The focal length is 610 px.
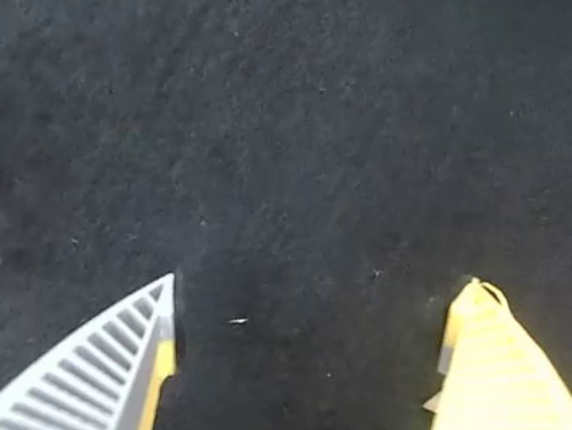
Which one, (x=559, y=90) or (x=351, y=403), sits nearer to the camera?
(x=351, y=403)

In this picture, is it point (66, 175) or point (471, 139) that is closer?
point (66, 175)

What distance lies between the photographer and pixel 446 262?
0.182 meters

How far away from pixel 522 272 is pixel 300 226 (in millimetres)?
68

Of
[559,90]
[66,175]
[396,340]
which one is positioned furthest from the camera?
[559,90]

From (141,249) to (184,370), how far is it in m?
0.033

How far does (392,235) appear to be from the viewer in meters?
0.178

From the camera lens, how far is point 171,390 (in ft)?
0.509

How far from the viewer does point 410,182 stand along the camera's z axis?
0.593 ft

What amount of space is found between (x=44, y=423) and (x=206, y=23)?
118mm

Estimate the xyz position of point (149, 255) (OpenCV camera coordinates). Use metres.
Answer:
(-0.035, 0.011, 0.157)

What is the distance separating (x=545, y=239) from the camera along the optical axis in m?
0.192

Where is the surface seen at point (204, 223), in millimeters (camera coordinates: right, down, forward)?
(-22, 2, 162)

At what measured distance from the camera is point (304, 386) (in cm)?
16.6

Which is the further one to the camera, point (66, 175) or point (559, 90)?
point (559, 90)

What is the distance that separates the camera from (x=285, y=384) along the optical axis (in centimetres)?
16.4

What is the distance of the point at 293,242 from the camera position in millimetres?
169

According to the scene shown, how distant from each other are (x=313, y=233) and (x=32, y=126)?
80 mm

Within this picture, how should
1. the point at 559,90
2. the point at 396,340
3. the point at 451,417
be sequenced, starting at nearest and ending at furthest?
the point at 451,417 → the point at 396,340 → the point at 559,90

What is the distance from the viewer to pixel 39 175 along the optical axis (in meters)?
0.150

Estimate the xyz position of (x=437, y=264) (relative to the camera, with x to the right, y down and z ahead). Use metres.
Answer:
(0.042, 0.014, 0.181)

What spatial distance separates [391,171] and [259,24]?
0.184 feet

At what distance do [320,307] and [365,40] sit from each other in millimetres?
78
